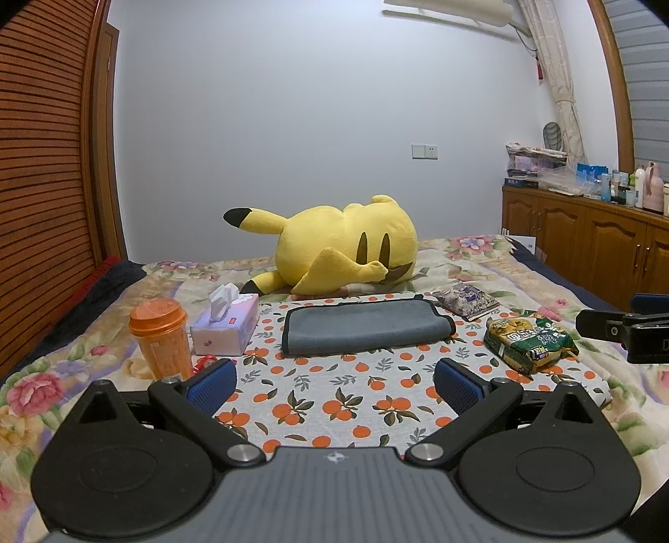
**Question:** Camera-to-orange-print cloth at <335, 389> range in meters?
**Answer:** 0.415

**Question:** depth from camera for the green noodle packet at <529, 343>
(Unit: meters)
**Answer:** 0.416

**Question:** Which lies at a shorter distance from the camera: the tissue box at <226, 326> or the purple snack packet at <466, 301>?
**Answer:** tissue box

**Question:** In the actual world, the towel at <364, 328> is how far from the orange lidded cup at <161, 338> in meters?
**Answer:** 0.334

